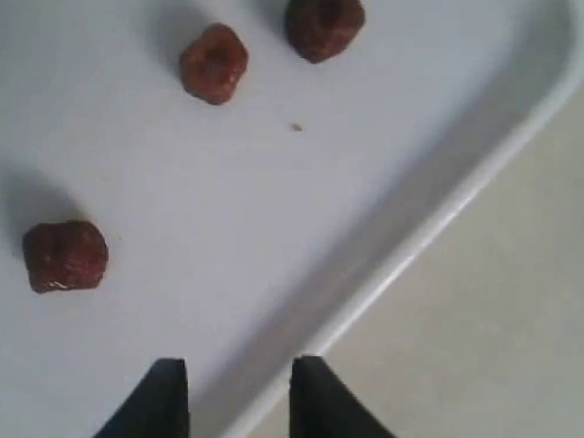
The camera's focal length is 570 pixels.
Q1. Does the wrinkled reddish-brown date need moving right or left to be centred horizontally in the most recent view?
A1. right

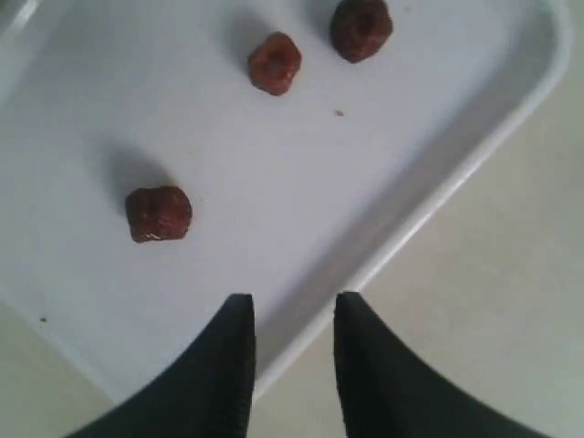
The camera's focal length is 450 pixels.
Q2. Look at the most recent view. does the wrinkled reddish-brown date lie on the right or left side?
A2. left

